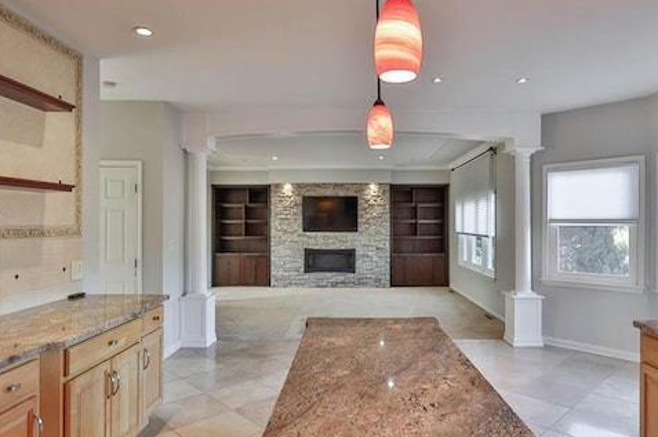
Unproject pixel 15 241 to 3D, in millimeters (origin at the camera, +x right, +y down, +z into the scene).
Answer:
(-1847, 141, 2656)

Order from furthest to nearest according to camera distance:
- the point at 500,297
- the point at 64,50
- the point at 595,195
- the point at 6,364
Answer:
the point at 500,297, the point at 595,195, the point at 64,50, the point at 6,364

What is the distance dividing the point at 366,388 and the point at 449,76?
10.0 feet

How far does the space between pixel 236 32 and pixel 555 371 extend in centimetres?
406

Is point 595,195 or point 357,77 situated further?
point 595,195

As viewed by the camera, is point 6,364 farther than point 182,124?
No

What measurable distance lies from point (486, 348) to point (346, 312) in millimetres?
2706

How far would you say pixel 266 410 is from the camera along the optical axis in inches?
133

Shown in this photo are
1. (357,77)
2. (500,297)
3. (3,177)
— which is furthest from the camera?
(500,297)

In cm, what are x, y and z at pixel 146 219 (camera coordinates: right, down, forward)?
(-187, 2, 455)

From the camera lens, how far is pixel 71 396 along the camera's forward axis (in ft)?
6.88

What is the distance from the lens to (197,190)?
5.25 m

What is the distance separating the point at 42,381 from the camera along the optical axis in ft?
6.45

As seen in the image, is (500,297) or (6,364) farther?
(500,297)

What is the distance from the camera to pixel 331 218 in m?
9.69

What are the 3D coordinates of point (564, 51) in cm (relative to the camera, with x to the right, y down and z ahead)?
(175, -123, 307)

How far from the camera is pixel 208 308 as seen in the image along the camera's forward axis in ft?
17.1

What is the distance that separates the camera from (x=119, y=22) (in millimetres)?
2835

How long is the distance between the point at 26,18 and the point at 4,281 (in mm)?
1608

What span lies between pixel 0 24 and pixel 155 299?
186 centimetres

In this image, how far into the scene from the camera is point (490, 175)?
635 cm

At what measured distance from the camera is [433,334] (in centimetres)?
208

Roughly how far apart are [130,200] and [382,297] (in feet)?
17.2
